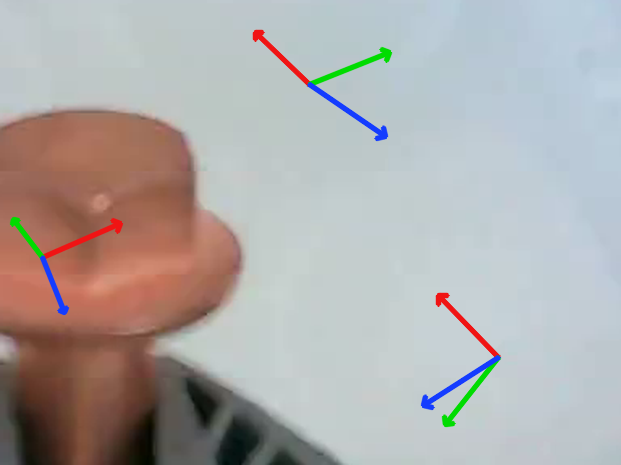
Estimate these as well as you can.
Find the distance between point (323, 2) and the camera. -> 0.24 meters.
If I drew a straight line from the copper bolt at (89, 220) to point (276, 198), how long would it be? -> 0.16 meters.
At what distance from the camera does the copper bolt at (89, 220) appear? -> 0.08 meters.
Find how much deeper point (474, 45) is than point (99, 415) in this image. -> 0.15 meters.
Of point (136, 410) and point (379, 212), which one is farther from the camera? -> Point (379, 212).
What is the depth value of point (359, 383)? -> 0.24 meters.
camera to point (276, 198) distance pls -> 0.24 meters.
